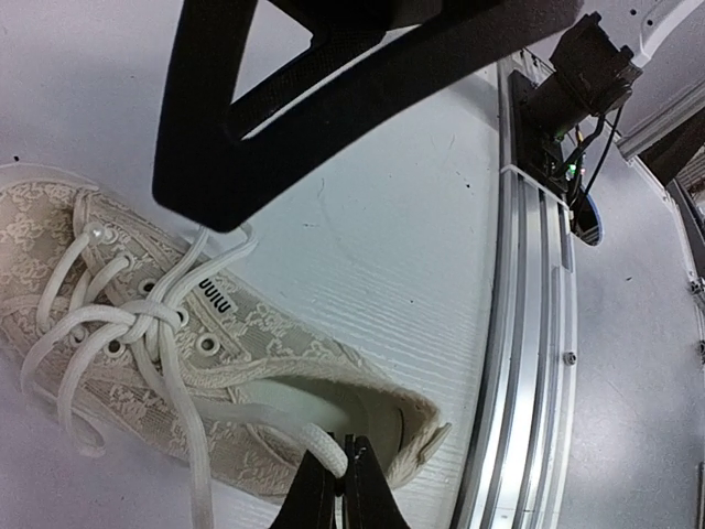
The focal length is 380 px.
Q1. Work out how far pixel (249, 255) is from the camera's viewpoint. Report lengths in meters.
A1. I'd say 0.21 meters.

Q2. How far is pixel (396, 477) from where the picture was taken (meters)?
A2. Depth: 0.10 meters.

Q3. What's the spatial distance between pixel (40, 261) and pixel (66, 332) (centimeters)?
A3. They're about 5 centimeters apart.

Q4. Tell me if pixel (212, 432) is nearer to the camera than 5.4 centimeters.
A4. no

